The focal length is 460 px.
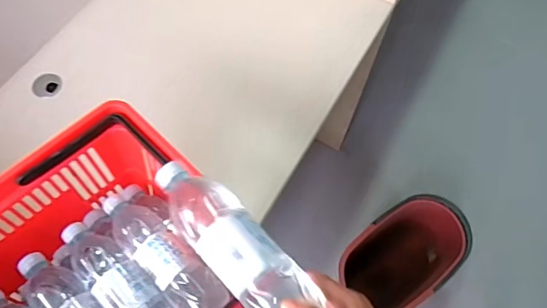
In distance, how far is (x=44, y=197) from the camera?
0.612 metres

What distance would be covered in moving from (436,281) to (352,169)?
0.497 meters

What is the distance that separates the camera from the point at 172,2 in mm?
1082

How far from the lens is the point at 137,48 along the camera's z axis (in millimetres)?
1032

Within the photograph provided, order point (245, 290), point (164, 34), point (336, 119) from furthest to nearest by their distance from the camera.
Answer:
point (336, 119) > point (164, 34) > point (245, 290)

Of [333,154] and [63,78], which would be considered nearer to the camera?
[63,78]

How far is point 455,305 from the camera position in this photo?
1380 mm

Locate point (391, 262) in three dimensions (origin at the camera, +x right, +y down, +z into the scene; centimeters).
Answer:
(36.7, 33.6, 141.4)

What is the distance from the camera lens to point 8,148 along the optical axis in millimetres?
870

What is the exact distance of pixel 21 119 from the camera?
0.881 m

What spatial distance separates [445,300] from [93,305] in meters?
1.134

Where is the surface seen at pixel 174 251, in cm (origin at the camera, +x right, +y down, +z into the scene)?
(-13.1, 12.9, 60.1)

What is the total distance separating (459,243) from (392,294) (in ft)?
0.836

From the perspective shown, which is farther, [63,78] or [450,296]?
[450,296]

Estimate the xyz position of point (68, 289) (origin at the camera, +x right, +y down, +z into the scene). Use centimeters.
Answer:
(-26.4, 17.5, 58.4)

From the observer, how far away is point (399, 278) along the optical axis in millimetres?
1421

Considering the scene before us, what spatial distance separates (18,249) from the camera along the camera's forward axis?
621 mm

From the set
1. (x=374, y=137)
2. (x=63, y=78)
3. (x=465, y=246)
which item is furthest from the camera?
(x=374, y=137)

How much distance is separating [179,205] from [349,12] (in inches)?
29.88

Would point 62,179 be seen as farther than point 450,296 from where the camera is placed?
No

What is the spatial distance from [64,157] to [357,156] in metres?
1.213

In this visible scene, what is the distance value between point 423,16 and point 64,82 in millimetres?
1711

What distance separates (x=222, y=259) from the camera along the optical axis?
44.2 cm
